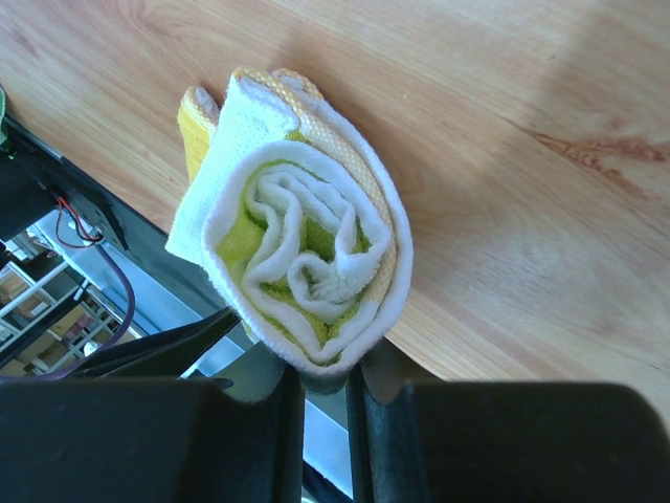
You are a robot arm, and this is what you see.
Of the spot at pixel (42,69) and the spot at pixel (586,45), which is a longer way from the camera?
In this photo, of the spot at pixel (42,69) and the spot at pixel (586,45), the more distant one is the spot at pixel (42,69).

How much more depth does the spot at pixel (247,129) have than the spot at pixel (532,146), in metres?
With the spot at pixel (532,146) set to zero depth, the spot at pixel (247,129) sits at 0.034 m.

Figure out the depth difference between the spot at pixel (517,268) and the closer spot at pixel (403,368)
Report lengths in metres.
The depth offset of the spot at pixel (517,268) relative to the spot at pixel (403,368) is 0.026 m.

